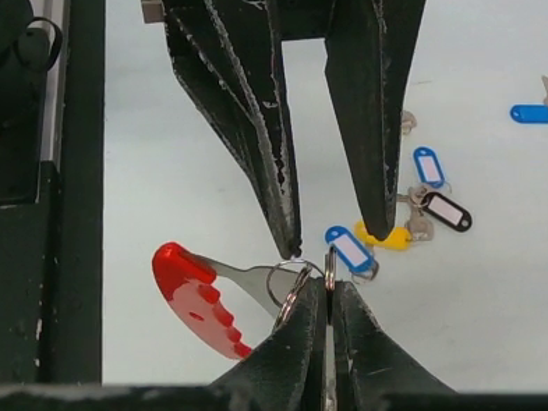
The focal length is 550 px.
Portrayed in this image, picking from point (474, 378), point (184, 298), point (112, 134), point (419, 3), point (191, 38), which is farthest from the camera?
point (112, 134)

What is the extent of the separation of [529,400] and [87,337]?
1.355ft

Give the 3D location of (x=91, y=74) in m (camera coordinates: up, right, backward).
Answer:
(0.125, -0.174, -0.550)

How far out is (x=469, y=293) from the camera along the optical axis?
1.417 ft

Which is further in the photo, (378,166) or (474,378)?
(474,378)

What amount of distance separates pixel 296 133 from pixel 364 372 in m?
0.443

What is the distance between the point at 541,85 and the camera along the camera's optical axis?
0.569 meters

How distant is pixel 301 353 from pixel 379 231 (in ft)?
0.256

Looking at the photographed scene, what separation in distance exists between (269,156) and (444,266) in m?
0.336

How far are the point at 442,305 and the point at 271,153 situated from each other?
1.062ft

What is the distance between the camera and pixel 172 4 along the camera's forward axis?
16.7cm

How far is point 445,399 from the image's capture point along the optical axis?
0.108ft

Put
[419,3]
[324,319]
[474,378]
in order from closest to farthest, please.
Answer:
[324,319] → [419,3] → [474,378]

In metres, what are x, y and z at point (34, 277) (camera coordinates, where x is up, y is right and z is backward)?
(-0.054, -0.177, -0.424)

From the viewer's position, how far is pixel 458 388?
1.279 feet

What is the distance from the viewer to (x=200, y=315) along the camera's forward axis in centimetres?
20.8

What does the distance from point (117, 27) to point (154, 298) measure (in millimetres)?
306

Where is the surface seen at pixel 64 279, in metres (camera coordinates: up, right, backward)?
(-0.057, -0.159, -0.434)

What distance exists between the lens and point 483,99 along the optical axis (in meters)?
0.552

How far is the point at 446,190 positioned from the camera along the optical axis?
0.487m

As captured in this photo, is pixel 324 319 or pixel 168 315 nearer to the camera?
pixel 324 319

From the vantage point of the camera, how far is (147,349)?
401 millimetres

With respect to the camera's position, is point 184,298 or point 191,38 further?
point 184,298
